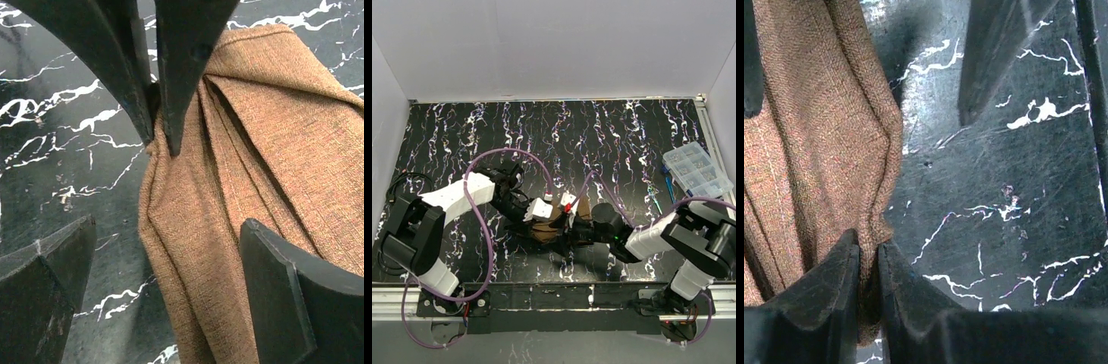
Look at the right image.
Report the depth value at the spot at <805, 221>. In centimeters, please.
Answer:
About 16.1 centimeters.
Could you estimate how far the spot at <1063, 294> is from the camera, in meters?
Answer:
0.218 meters, roughly.
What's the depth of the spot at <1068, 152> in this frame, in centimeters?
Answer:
Approximately 20.7 centimeters.
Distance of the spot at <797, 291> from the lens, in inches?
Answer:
3.3 inches or so.
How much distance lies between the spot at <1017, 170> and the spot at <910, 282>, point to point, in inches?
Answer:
approx 4.8 inches
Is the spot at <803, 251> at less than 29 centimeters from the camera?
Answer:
yes
